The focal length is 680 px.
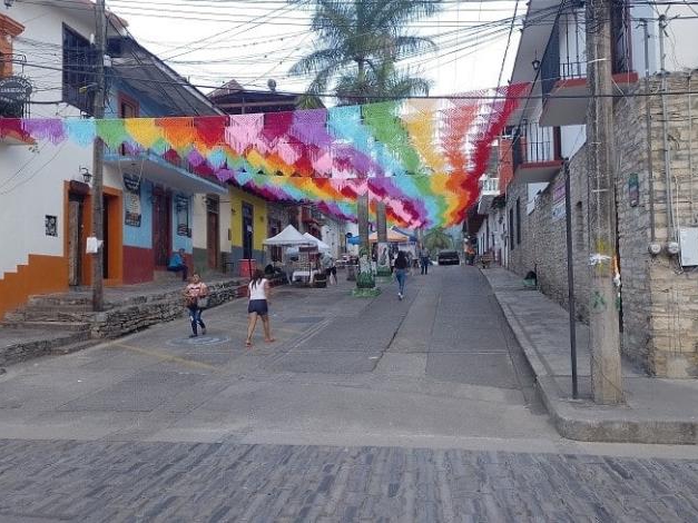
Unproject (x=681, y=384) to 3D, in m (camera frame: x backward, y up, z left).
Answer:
(-8.57, -1.55, -4.18)

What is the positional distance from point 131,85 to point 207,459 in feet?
49.8

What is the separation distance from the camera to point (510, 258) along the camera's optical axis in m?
32.0

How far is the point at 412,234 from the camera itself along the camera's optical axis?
6868 cm

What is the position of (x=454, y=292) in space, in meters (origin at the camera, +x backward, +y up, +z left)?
(-22.45, -1.01, -3.50)

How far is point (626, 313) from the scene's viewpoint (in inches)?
406

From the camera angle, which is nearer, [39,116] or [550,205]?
[39,116]

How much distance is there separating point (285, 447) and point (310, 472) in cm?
83

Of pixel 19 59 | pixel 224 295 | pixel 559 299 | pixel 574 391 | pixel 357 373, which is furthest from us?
pixel 224 295

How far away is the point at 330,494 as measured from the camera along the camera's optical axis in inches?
201

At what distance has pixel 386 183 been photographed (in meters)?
15.3

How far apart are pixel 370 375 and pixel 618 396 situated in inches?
142

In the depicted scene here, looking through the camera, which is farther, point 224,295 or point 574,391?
point 224,295

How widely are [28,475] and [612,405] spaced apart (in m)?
5.87

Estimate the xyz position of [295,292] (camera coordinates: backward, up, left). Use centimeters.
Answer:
(-2361, -107, 187)

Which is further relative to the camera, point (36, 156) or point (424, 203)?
point (424, 203)

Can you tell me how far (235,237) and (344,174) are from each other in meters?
15.0

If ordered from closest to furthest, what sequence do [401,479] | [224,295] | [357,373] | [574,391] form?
[401,479], [574,391], [357,373], [224,295]

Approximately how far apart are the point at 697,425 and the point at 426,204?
42.2 feet

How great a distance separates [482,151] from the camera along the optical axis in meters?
11.3

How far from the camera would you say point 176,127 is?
410 inches

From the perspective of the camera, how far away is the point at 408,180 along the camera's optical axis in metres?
14.7

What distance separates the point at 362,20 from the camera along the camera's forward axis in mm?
21119
